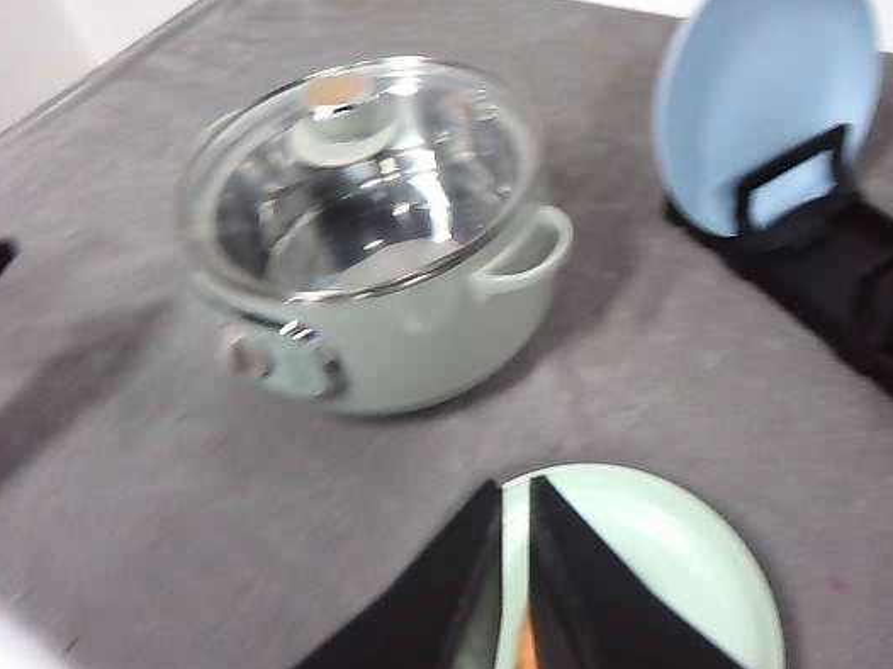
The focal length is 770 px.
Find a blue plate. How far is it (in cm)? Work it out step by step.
Location: (773, 63)
Endpoints: (657, 153), (871, 13)
Size in pixels = sqrt((871 - 657)**2 + (153 - 13)**2) = 256 px
Physical size ~ 19.5 cm
Distance from the camera = focal length * physical size / size in pixels = 770 * 19.5 / 256 = 58.7 cm
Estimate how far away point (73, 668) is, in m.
0.450
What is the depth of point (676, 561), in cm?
44.3
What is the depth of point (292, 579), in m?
0.469
